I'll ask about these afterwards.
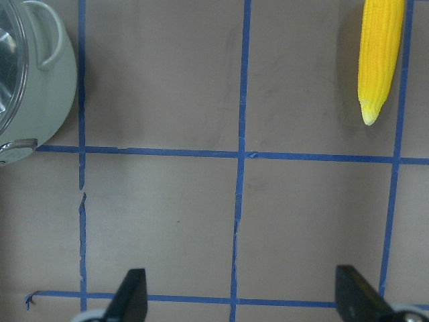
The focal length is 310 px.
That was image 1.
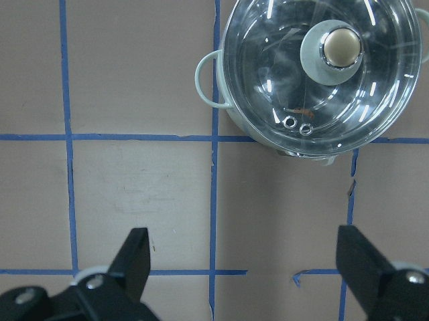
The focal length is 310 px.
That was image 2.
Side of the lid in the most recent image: right.
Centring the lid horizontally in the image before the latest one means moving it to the right.
